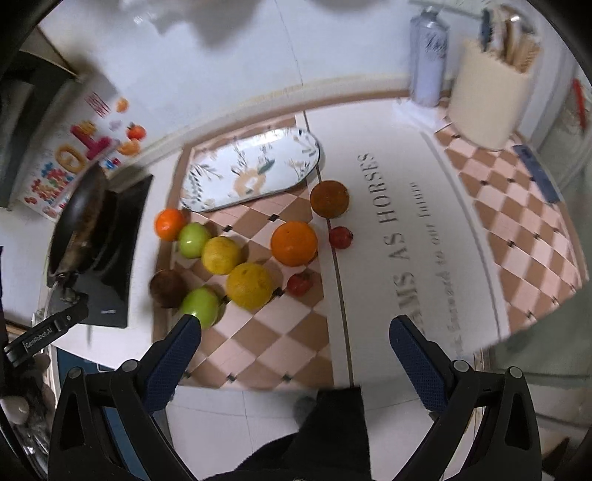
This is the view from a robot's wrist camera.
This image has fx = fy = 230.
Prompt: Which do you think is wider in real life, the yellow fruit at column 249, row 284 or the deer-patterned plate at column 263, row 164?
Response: deer-patterned plate

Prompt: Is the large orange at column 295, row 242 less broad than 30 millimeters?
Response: nope

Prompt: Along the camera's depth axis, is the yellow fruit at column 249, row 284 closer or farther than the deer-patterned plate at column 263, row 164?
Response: closer

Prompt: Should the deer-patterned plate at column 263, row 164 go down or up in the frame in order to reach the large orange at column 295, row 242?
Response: down

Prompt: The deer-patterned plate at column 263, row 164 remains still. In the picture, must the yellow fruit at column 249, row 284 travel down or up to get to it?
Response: up

